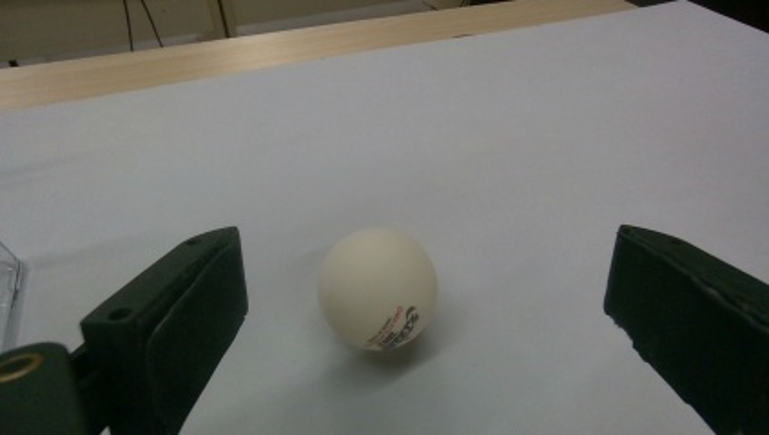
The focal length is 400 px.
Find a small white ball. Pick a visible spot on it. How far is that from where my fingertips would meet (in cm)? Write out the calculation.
Where the fingertips would meet: at (418, 243), depth ≈ 11.4 cm
Small white ball: at (378, 289), depth ≈ 11.7 cm
Forward = object depth − fingertip depth = 11.7 − 11.4 = 0.3 cm
Right of the fingertips ≈ -1.1 cm
Down from the fingertips ≈ 1.4 cm
Straight-line distance = √(forward² + right² + down²) = √(0.3² + (-1.1)² + 1.4²) = 1.8 cm
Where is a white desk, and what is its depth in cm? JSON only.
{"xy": [506, 127], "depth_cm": 23.4}
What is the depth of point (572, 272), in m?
0.167
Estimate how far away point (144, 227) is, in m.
0.168
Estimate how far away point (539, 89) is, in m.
0.266
